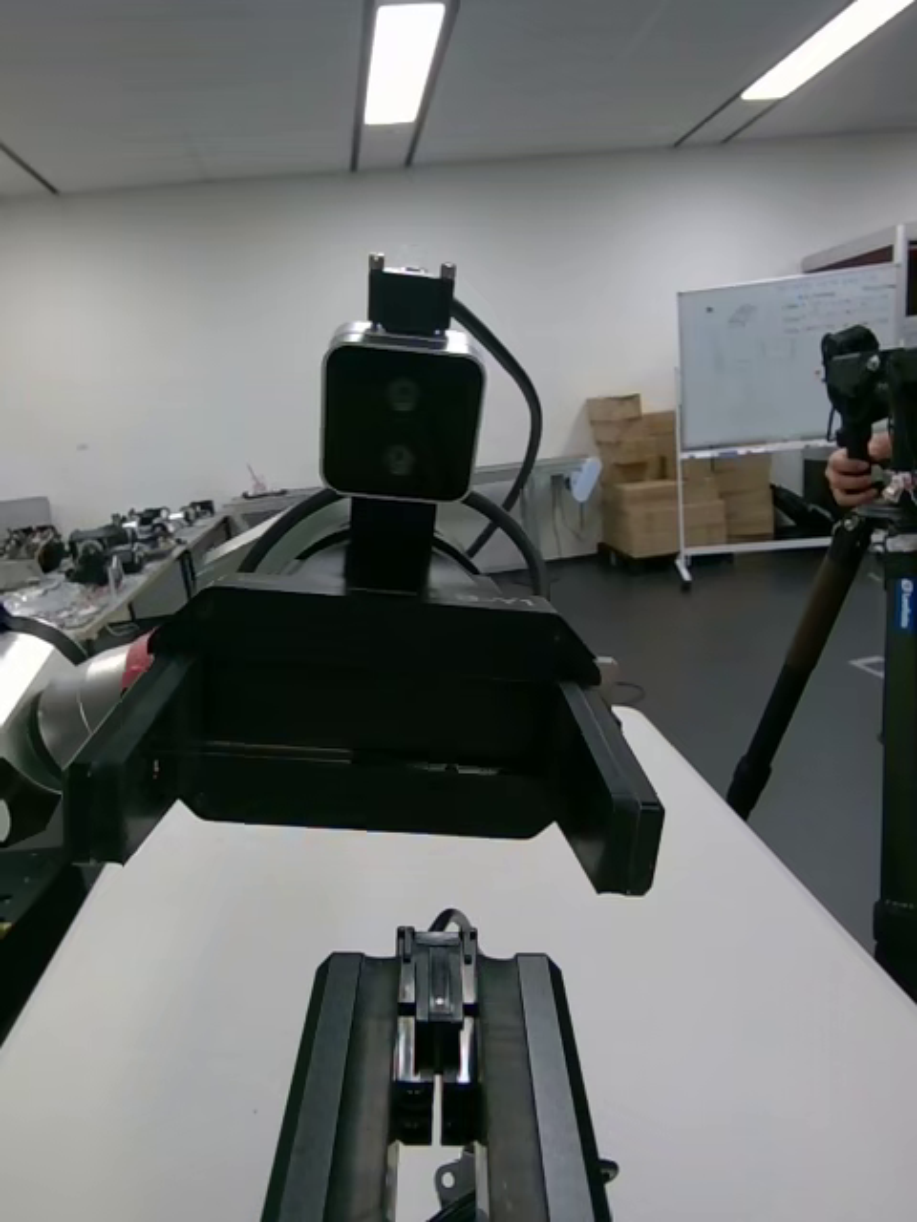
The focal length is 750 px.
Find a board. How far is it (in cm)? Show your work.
Location: (759, 363)
Endpoints: (782, 279), (796, 440)
Apparent span = √((796 - 782)² + (440 - 279)²) = 162 px
Actual span ≈ 92.0 cm
Distance = focal length × actual span / apparent span = 750 × 92.0 / 162 = 425.9 cm
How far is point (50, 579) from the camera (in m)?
2.904
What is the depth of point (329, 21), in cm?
306.4
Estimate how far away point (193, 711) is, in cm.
18.4
